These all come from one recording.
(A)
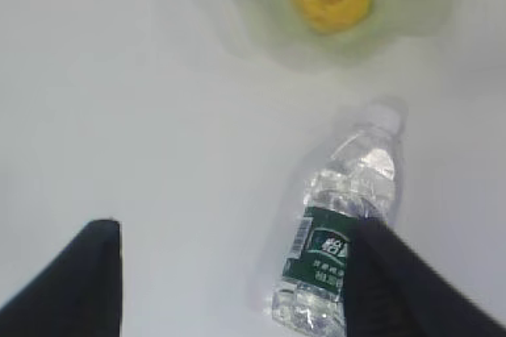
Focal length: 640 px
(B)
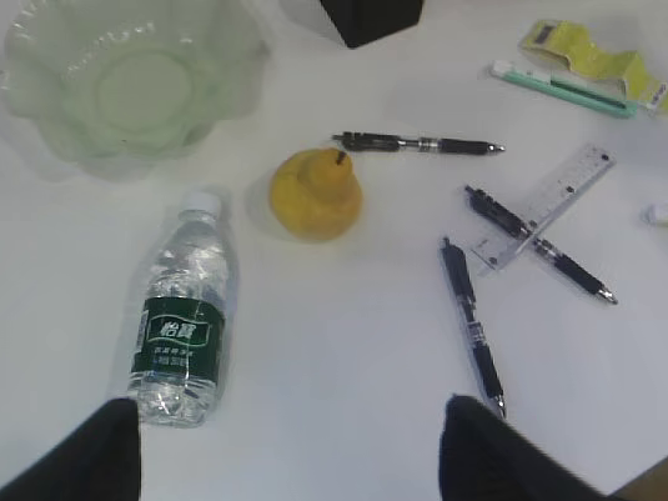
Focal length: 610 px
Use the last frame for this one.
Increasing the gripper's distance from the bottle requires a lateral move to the right.
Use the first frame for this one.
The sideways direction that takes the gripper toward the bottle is right.
